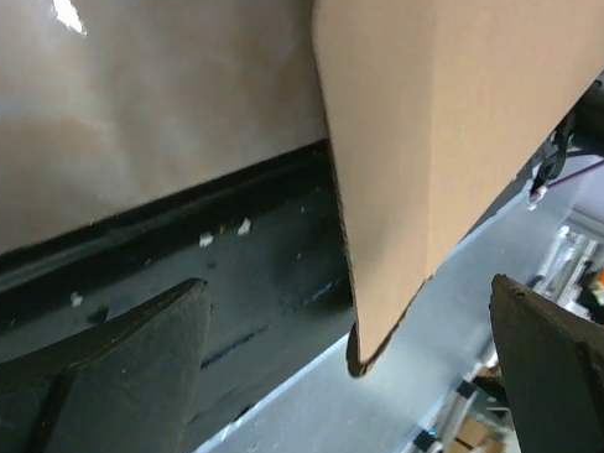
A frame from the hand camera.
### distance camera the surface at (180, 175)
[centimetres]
approx. 14.7 cm

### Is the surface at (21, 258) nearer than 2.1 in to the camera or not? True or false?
false

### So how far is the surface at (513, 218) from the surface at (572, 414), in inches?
approx. 16.9 in

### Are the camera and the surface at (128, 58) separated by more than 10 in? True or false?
false

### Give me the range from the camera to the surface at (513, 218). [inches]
approx. 19.0 in

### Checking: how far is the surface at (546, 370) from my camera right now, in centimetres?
approx. 10.0 cm

